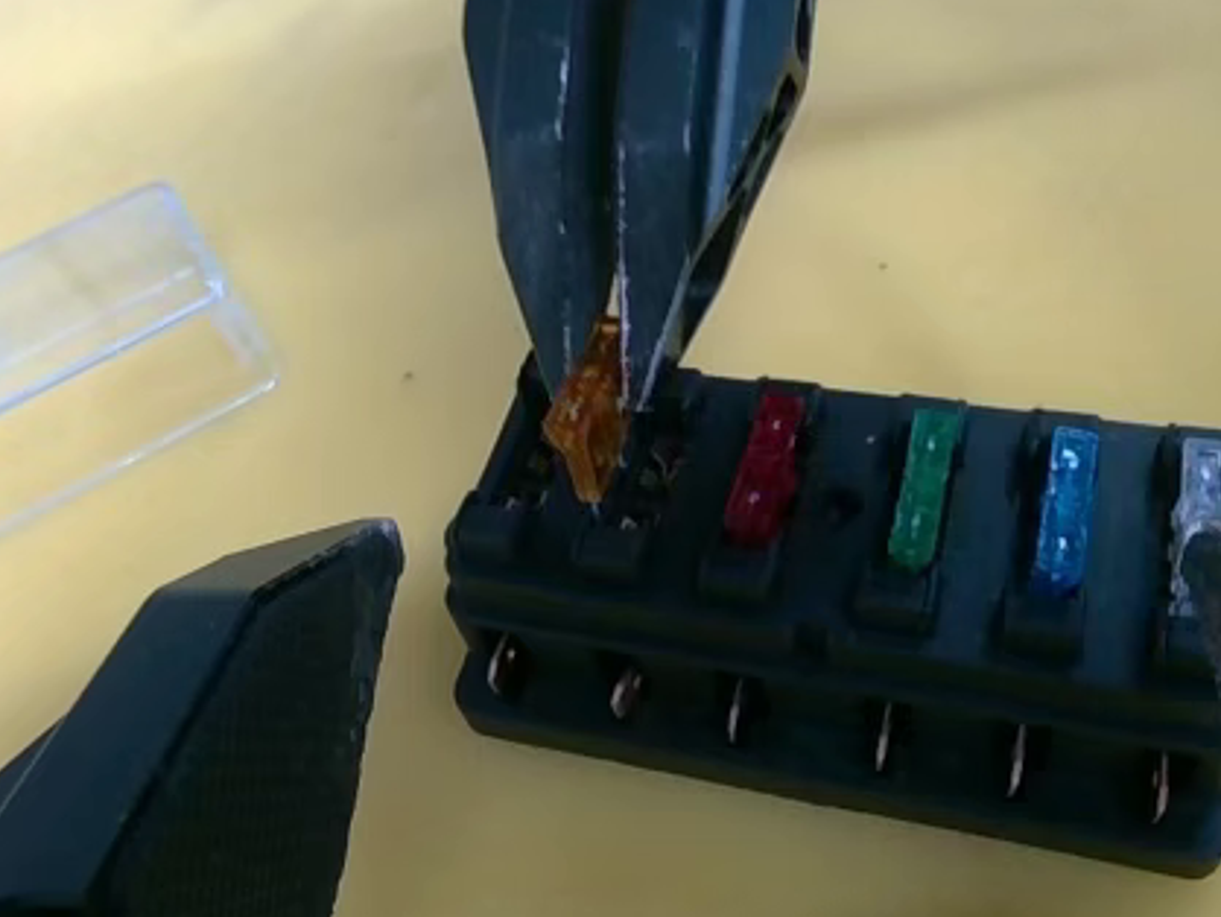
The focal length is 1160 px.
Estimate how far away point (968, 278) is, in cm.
19.6
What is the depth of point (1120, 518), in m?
0.133
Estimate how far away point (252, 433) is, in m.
0.190
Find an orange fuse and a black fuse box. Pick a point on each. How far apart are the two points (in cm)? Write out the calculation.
Orange fuse: at (582, 424), depth ≈ 12.3 cm
Black fuse box: at (991, 693), depth ≈ 12.7 cm
Difference across the image ≈ 5.4 cm
Depth difference = 12.7 - 12.3 = 0.4 cm
Straight-line distance = √(difference across the image² + depth difference²) = √(5.4² + 0.4²) = 5.4 cm
